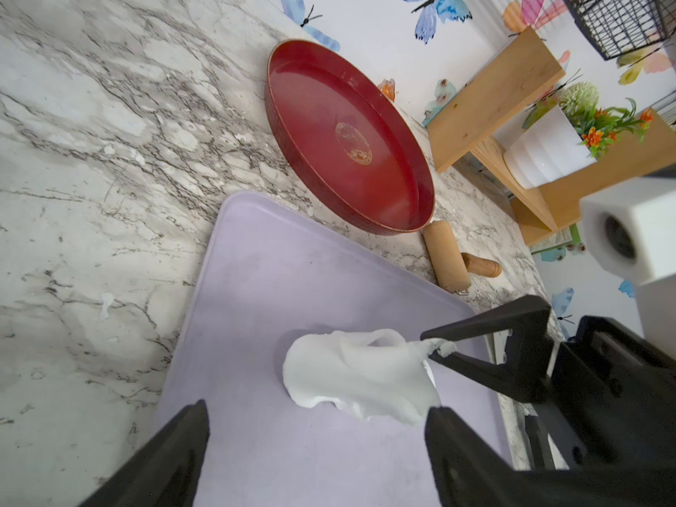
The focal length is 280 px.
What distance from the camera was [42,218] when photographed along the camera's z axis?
0.521 ft

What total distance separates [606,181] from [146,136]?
0.86m

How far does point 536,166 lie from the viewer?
61.1 cm

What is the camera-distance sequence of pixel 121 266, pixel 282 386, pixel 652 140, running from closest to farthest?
pixel 121 266
pixel 282 386
pixel 652 140

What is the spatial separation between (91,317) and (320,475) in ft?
0.59

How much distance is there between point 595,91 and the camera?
1.957ft

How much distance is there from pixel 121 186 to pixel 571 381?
0.30 meters

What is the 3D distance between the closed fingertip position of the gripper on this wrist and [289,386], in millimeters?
122

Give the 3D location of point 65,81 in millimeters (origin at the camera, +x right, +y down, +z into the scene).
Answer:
(-206, -122, 200)

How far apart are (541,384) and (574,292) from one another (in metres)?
0.72

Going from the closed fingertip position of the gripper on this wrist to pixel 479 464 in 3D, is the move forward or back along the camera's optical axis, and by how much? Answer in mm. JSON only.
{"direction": "back", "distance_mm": 24}

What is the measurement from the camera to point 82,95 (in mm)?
204

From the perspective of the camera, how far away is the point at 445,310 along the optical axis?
1.289ft

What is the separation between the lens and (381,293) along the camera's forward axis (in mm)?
326

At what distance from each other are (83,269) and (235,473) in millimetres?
150

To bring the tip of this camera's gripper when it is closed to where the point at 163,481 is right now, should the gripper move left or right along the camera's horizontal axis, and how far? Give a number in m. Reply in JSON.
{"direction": "left", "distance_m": 0.037}

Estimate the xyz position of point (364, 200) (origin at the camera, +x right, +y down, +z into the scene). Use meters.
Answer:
(0.033, -0.065, 0.380)

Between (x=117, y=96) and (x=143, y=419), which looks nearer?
(x=143, y=419)

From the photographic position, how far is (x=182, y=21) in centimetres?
30.8

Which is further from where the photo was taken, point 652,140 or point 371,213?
point 652,140

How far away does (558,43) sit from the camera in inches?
23.24

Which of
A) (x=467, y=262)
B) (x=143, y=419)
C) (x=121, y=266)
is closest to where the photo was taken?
(x=143, y=419)

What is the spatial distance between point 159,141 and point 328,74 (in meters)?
0.33

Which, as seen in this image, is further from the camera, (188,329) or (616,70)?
(616,70)

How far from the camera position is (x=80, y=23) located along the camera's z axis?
228 millimetres

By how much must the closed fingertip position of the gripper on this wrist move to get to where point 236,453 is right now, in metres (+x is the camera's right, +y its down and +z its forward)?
(-0.057, 0.066, 0.079)

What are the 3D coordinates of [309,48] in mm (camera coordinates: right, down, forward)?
(-44, -282, 421)
